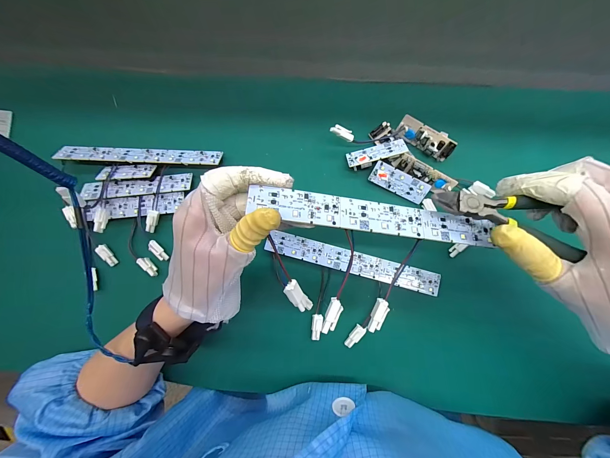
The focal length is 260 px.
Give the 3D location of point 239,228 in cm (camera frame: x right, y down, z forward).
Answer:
(-4.2, -0.1, 17.0)

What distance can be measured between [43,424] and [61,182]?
0.208 metres

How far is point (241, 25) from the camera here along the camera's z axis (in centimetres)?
32.0

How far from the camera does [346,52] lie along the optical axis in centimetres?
33.0

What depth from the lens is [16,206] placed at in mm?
484

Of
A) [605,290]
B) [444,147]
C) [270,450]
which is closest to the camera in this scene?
[605,290]

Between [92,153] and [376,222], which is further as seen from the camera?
[92,153]

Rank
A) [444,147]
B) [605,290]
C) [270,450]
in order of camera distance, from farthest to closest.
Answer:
[444,147]
[270,450]
[605,290]

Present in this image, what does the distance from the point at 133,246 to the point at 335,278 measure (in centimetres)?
23.7

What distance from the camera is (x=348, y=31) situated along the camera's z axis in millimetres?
328

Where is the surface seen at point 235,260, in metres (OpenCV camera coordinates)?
(-0.046, 0.021, 0.177)

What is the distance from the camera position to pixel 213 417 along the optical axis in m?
0.284

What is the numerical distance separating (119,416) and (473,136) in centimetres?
46.2

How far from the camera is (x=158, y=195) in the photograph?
0.988 feet

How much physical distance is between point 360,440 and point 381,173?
9.57 inches

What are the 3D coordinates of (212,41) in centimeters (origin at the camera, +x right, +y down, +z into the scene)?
(-11.4, -23.1, 32.6)

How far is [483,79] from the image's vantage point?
0.310 m

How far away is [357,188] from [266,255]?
5.05 inches

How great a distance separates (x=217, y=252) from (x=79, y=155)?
0.271 meters

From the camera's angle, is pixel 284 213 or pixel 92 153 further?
pixel 92 153

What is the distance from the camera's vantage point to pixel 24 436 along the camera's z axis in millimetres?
230

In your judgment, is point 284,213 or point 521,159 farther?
point 521,159

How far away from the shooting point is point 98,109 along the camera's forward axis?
0.351 m
